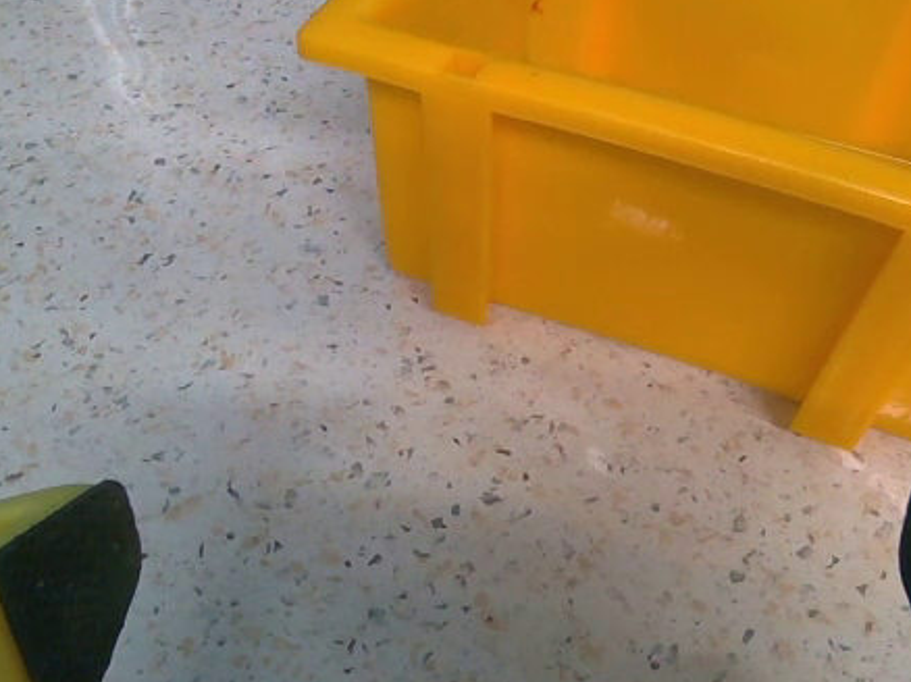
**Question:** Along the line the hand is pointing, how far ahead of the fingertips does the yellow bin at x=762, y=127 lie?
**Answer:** roughly 6.7 centimetres

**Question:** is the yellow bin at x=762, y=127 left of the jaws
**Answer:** no

